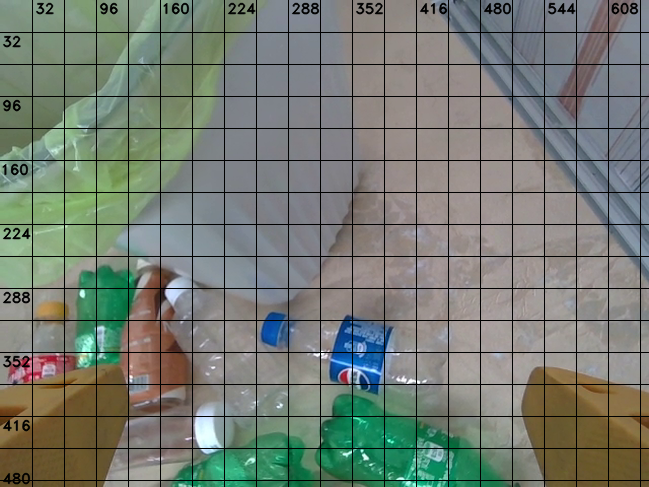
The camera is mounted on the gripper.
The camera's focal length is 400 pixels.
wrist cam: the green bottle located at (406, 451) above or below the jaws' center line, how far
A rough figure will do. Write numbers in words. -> down: nineteen centimetres
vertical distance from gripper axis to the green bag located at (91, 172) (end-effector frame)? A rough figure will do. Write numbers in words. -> up: four centimetres
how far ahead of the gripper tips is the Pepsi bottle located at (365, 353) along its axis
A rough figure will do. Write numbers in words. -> seventeen centimetres
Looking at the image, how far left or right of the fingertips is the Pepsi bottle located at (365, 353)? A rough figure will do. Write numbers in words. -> right: three centimetres
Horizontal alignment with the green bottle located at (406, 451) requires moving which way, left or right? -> right
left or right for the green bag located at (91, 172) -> left
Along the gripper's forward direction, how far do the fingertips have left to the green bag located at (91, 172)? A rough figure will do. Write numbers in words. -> five centimetres
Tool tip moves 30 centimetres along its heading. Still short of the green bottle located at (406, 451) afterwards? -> no
